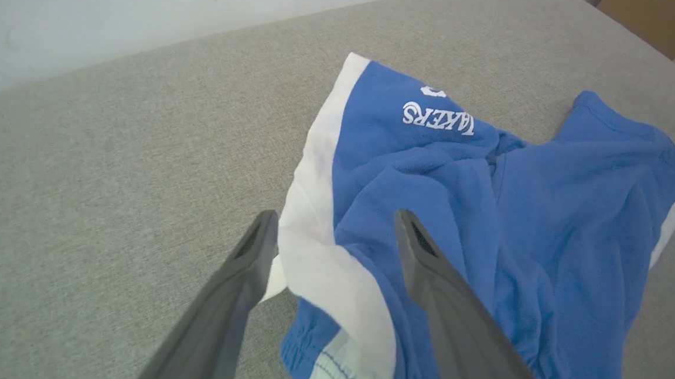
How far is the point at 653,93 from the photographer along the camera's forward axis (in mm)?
314

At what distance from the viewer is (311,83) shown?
26.4 centimetres

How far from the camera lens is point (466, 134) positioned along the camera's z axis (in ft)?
0.668

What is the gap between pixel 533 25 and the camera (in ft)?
1.186

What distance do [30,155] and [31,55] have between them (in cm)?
21.8

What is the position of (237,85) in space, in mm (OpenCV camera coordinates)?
(-89, -92, 259)

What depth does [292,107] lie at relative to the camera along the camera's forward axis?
0.803 feet

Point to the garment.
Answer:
(529, 207)

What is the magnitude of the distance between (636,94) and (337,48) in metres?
0.347

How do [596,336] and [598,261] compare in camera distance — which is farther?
[598,261]

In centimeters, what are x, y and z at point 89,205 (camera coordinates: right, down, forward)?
(-16.3, 1.1, 18.9)

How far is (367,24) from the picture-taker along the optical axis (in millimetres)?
333

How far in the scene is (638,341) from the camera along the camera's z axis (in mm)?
174

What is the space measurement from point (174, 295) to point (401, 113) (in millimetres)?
183

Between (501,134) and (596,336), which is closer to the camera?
(596,336)

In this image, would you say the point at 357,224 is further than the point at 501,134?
No

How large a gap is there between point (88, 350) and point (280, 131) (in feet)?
0.584

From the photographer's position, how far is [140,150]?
214 mm
